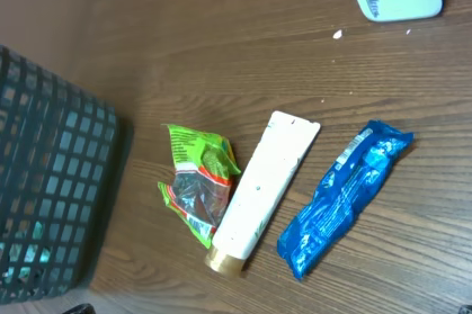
Always grabbing the rightmost remaining item in view, which of the white tube or the green packet at (x=195, y=197) gets picked second? The green packet
A bar sliding in from the left side of the image would reach which one last, the white tube or the green packet at (x=195, y=197)? The white tube
